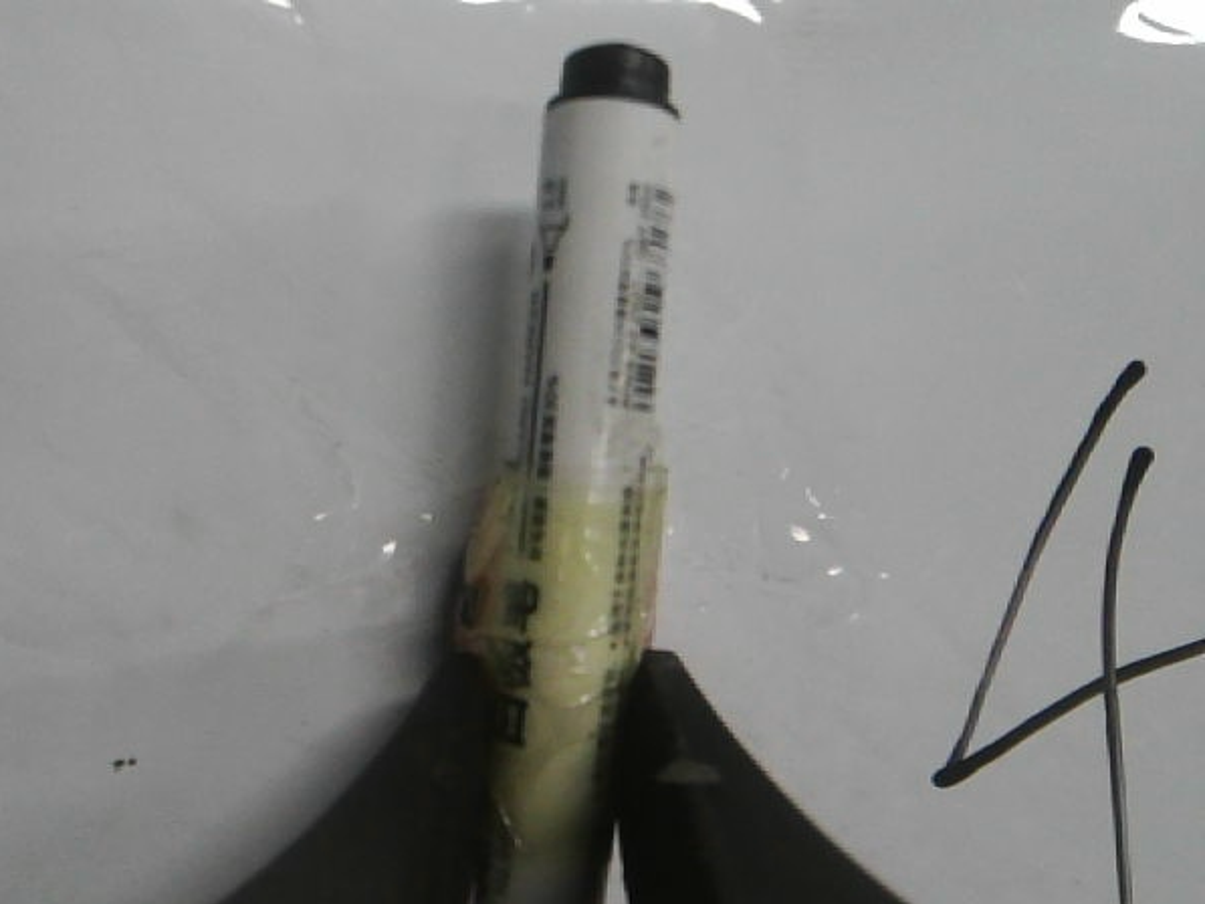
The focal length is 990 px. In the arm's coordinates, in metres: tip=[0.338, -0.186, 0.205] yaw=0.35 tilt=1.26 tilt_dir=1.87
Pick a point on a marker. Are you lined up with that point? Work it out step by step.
Marker: pixel (600, 303)
Spot straight below the gripper: (556, 727)
Offset right in the image ≈ -0.006 m (measured in the arm's xy plane; from this camera angle, the point appears right of the landing spot)
Offset up in the image ≈ 0.016 m
Image right, in the arm's axes = (cos(yaw), sin(yaw)) = (cos(0.35), sin(0.35)) = (0.939, 0.343)
Image up, in the arm's axes = (-sin(yaw), cos(yaw)) = (-0.343, 0.939)
Move = offset right * image right + offset up * image up = -0.006 * (0.939, 0.343) + 0.016 * (-0.343, 0.939) = (-0.011, 0.013) m
New position = tip + move = (0.338, -0.186) + (-0.011, 0.013) = (0.327, -0.173) m
Length of the move = sqrt((-0.011)^2 + 0.013^2) = 0.017 m
Lined up (within 0.02 m)? 0.017 < 0.02, so yes
